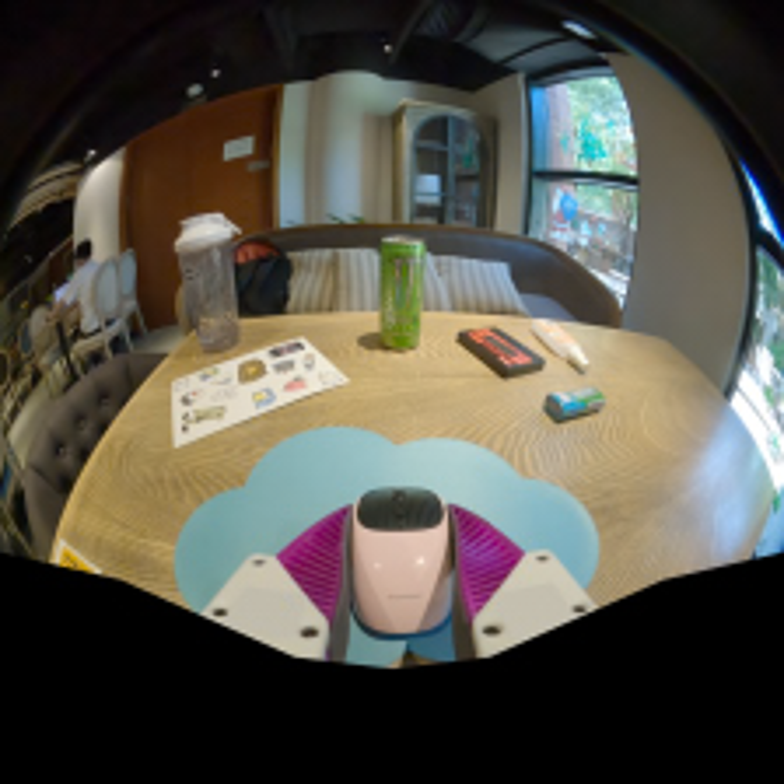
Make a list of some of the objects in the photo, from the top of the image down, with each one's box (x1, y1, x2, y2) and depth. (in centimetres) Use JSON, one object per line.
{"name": "glass door cabinet", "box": [396, 102, 494, 228], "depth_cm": 190.8}
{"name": "clear plastic bottle", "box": [175, 214, 242, 354], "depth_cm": 32.6}
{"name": "green drink can", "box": [378, 234, 427, 350], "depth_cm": 35.2}
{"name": "black backpack", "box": [234, 242, 290, 315], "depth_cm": 111.9}
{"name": "striped pillow", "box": [287, 248, 336, 315], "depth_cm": 122.8}
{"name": "striped pillow", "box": [336, 248, 452, 312], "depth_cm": 110.1}
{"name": "striped pillow", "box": [434, 256, 528, 315], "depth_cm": 114.8}
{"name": "black red box", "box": [458, 329, 546, 378], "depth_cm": 40.4}
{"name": "white sticker sheet", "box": [172, 336, 350, 448], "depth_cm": 31.9}
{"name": "blue cloud-shaped mat", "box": [175, 427, 598, 665], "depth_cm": 23.8}

